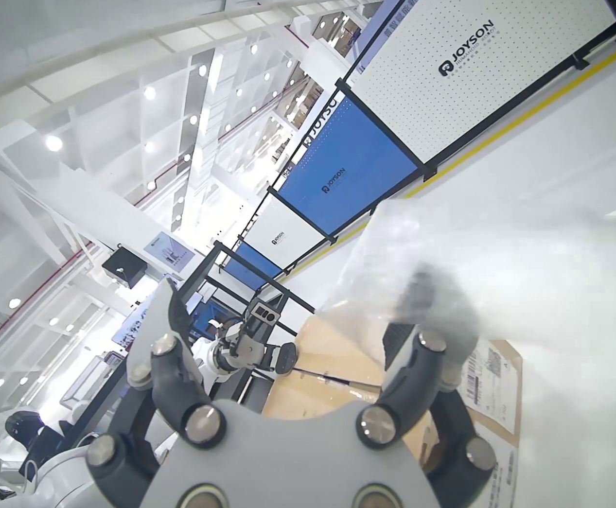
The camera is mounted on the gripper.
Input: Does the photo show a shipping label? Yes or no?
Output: yes
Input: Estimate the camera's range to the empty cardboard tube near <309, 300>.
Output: not in the image
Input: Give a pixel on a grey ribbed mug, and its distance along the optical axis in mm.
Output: not in view
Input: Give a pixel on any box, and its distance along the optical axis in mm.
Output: <338, 353>, 333 millimeters
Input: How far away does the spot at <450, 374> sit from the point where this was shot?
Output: about 78 millimeters
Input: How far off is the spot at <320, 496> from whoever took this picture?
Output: about 47 millimeters
